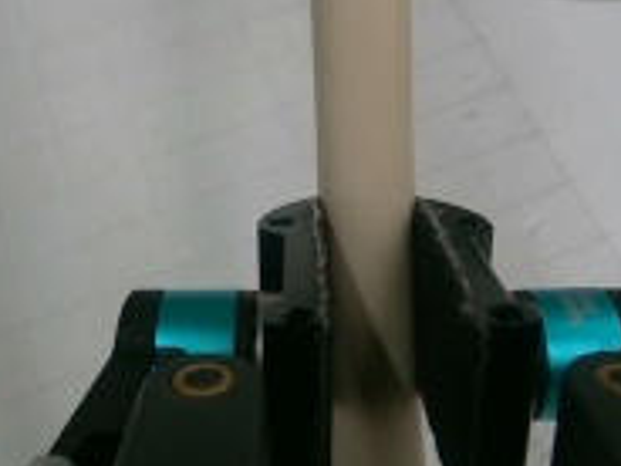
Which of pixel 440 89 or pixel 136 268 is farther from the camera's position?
pixel 440 89

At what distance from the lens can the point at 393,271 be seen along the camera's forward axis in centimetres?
10.2

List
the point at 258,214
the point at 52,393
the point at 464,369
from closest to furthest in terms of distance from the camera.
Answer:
the point at 464,369, the point at 52,393, the point at 258,214

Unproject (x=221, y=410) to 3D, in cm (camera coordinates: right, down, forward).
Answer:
(-0.8, 1.5, 6.3)

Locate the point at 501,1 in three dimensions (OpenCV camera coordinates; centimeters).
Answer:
(6.5, -7.9, 25.3)

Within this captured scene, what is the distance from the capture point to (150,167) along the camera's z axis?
22.9cm

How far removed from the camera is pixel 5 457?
19.4 cm

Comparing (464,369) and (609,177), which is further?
(609,177)

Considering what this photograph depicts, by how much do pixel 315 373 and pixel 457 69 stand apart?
0.610 ft

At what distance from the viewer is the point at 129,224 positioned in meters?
0.221

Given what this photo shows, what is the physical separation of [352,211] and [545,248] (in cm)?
13.0

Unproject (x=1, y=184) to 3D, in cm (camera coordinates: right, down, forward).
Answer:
(-9.7, -1.5, 22.8)

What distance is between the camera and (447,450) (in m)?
0.084

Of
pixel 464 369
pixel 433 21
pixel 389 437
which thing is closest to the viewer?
pixel 464 369

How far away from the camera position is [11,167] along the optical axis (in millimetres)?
231

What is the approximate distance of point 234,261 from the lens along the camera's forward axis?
0.703ft

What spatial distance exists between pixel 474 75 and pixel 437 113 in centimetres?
1.9

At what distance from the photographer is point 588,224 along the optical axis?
0.217 metres

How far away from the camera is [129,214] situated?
22.3cm

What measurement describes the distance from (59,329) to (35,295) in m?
0.013

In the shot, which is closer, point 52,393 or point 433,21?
point 52,393

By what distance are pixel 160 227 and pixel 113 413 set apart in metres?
0.152

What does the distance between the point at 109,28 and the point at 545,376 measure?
0.711 feet
